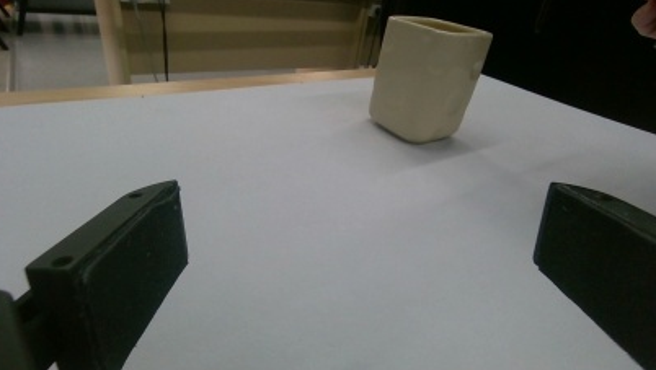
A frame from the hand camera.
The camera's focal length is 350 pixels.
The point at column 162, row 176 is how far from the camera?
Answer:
Around 25.2cm.
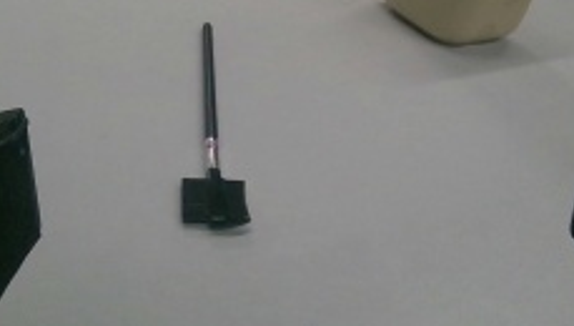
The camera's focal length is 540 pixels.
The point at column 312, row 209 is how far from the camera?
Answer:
Around 22.4cm.
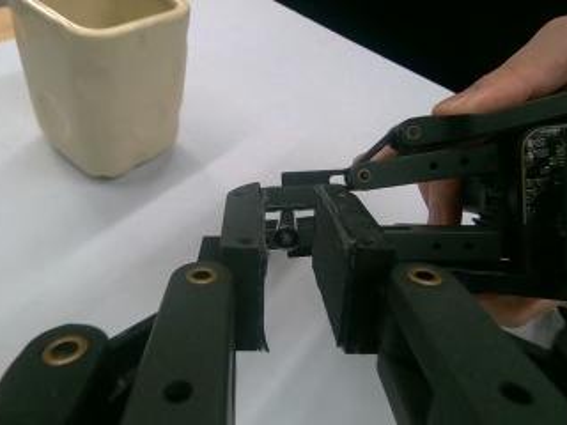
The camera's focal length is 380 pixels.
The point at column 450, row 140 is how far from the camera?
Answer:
Around 14.0cm.
